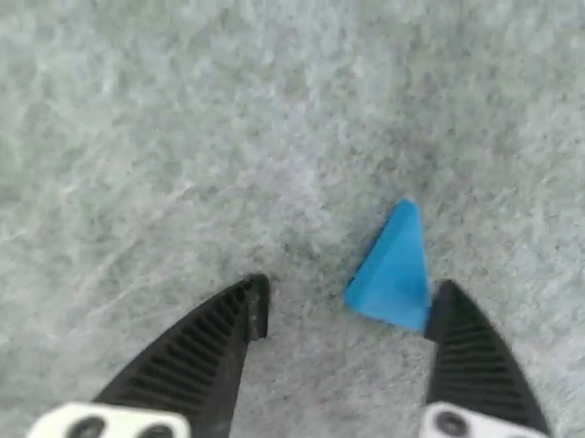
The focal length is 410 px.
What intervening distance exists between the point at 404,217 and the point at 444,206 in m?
0.018

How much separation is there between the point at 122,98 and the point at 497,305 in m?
0.142

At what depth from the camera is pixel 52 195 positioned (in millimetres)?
95

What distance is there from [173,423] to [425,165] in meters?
0.095

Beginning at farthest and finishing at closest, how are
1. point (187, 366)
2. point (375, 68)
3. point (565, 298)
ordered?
point (565, 298) → point (375, 68) → point (187, 366)

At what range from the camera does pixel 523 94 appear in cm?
12.8

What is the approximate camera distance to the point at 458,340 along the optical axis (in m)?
0.100

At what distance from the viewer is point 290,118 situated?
0.350ft

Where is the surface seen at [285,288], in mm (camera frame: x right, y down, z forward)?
(-1, 22, 123)

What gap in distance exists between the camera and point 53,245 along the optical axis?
3.87 inches

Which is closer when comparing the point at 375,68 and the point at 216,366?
the point at 216,366

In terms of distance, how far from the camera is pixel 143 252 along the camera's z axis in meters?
0.106

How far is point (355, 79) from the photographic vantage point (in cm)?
10.9

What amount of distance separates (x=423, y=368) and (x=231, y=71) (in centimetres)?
12.2

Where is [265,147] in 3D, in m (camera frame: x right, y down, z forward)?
(-0.006, -0.017, 0.107)

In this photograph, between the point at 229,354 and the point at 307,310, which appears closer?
the point at 229,354

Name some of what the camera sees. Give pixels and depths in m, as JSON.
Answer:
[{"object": "light blue triangle", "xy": [393, 270], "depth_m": 0.126}]

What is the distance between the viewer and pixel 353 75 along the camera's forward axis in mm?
108
